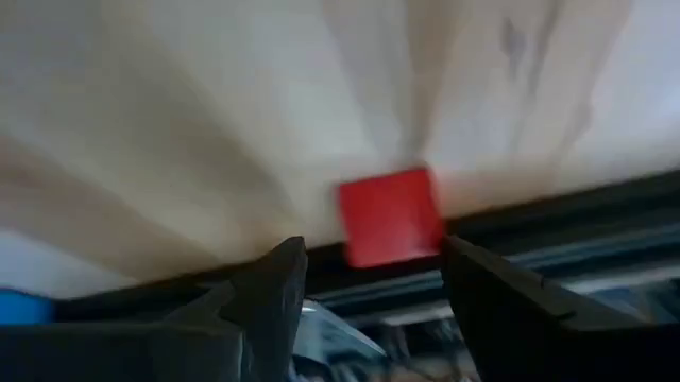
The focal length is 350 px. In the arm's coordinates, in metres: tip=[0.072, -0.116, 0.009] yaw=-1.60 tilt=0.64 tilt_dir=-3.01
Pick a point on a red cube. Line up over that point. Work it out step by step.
Red cube: at (390, 215)
Where the gripper would land: (376, 239)
Offset right in the image ≈ 0.005 m
Offset up in the image ≈ 0.003 m
Image right, in the arm's axes = (cos(yaw), sin(yaw)) = (cos(-1.60), sin(-1.60)) = (-0.029, -1.000)
Image up, in the arm's axes = (-sin(yaw), cos(yaw)) = (1.000, -0.029)
Move = offset right · image right + offset up · image up = 0.005 · (-0.029, -1.000) + 0.003 · (1.000, -0.029) = (0.003, -0.005) m
Goal = tip + move = (0.072, -0.116) + (0.003, -0.005) = (0.075, -0.121) m
Length of the move = √(0.003² + (-0.005)²) = 0.006 m
Lined up to begin with (within 0.02 m)? 0.006 < 0.02, so yes
